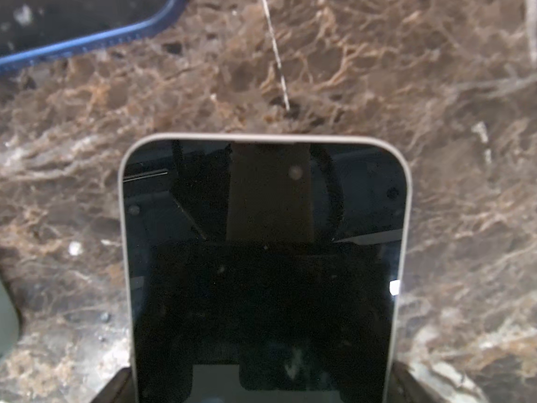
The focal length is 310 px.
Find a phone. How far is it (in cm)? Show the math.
Location: (263, 223)
Opposite edges: (130, 310), (395, 310)
Size in the image = 395 - 130 = 265 px
True size ≈ 7.5 cm
Distance = focal length * true size / size in the image = 310 * 7.5 / 265 = 8.8 cm
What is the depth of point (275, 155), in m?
0.083
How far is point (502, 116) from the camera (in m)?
0.083
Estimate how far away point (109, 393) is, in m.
0.079
